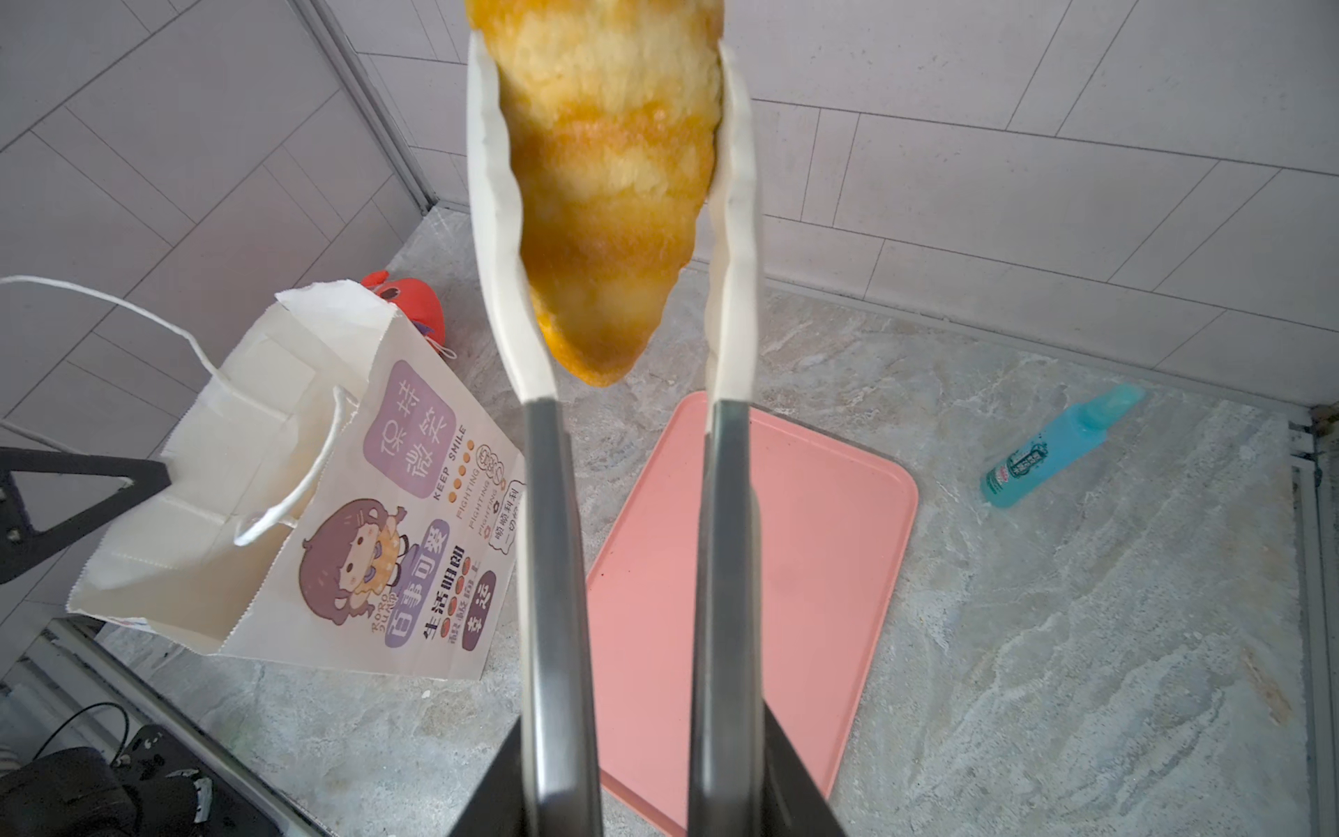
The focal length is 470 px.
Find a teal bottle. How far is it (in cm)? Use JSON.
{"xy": [1076, 431], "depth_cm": 35.6}
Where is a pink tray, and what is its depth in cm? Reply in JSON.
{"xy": [834, 495], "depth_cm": 49.1}
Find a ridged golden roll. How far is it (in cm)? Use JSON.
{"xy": [607, 68], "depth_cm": 8.5}
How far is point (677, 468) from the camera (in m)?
0.526
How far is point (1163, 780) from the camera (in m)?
0.368
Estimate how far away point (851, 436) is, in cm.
51.8
